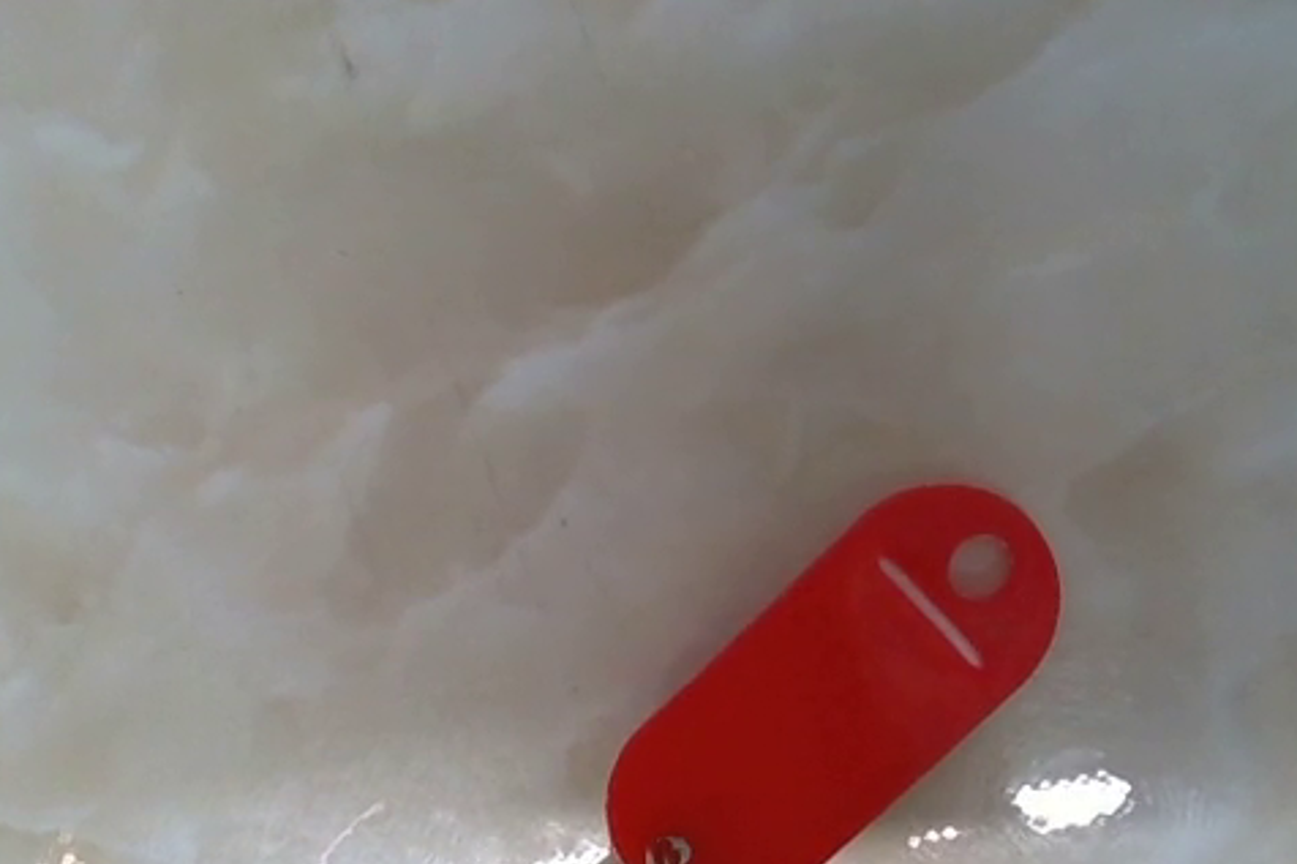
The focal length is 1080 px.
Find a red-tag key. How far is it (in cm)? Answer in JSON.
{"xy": [843, 685], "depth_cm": 10.0}
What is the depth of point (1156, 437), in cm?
9.5
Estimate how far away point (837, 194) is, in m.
0.092
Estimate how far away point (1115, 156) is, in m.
0.089
